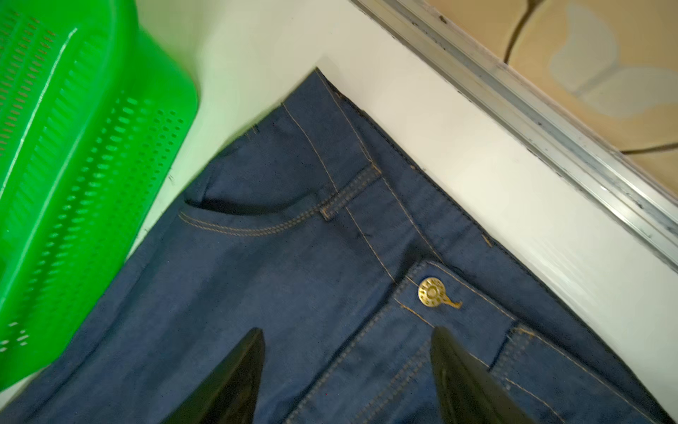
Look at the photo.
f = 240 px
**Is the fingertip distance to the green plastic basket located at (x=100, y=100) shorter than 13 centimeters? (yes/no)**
no

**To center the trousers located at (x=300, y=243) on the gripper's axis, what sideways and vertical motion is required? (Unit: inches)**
To line the gripper up with the trousers located at (x=300, y=243) in its own frame, it should move 1.4 inches to the left and 0.9 inches down.

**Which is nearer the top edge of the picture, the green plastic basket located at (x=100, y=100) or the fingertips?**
The green plastic basket located at (x=100, y=100) is closer to the top edge than the fingertips.

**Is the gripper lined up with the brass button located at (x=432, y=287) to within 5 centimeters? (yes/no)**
no

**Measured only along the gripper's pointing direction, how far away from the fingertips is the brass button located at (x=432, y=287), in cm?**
About 6.5 centimeters along the axis.

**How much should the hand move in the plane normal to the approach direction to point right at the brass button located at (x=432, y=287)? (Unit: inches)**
You'd move 2.5 inches to the right and 1.5 inches down.

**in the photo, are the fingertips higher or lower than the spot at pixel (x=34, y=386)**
In the photo, the fingertips appear higher than the spot at pixel (x=34, y=386).

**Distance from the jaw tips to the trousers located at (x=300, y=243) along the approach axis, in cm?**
About 9.6 centimeters.

